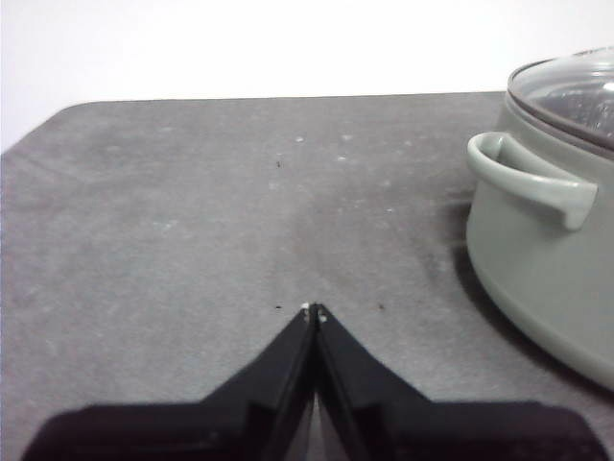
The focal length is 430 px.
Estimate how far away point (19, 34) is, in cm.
65.3
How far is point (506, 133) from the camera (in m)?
0.256
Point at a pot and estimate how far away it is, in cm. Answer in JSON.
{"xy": [547, 250], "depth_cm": 22.9}
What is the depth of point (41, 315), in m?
0.300
